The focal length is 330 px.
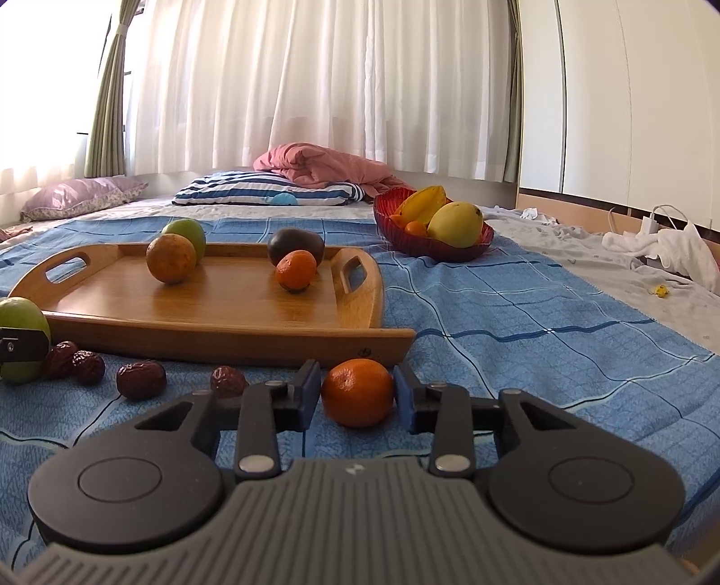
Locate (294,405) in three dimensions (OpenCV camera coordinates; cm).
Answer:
(-1.8, 3.5, 9.3)

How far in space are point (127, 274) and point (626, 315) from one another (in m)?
0.595

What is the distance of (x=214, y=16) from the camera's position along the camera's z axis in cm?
130.8

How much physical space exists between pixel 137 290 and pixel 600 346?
0.444 meters

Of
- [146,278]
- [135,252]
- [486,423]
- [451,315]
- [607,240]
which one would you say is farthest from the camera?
[607,240]

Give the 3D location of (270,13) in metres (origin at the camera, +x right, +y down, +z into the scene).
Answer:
(-0.476, -1.516, 1.357)

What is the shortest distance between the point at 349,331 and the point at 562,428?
0.150 metres

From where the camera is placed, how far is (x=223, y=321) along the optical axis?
25.1 cm

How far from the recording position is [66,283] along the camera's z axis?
272mm

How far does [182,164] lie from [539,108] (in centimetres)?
190.4

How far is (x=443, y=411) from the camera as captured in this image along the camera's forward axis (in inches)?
3.14

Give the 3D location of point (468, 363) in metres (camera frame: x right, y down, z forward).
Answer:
(0.073, 0.050, 0.206)

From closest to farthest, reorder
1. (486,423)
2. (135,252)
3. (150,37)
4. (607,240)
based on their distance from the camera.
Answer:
1. (486,423)
2. (135,252)
3. (607,240)
4. (150,37)

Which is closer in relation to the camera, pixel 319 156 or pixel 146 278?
pixel 146 278

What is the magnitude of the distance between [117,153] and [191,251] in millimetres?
1717

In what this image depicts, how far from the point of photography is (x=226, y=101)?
1510 millimetres

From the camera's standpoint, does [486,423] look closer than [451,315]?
Yes

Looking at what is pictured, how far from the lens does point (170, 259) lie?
293 millimetres

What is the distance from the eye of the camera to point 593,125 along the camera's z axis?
38.72 inches

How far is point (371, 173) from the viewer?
1436mm

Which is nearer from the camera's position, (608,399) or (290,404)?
(290,404)

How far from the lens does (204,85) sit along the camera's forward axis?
145.6cm

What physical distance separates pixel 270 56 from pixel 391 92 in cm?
69.2
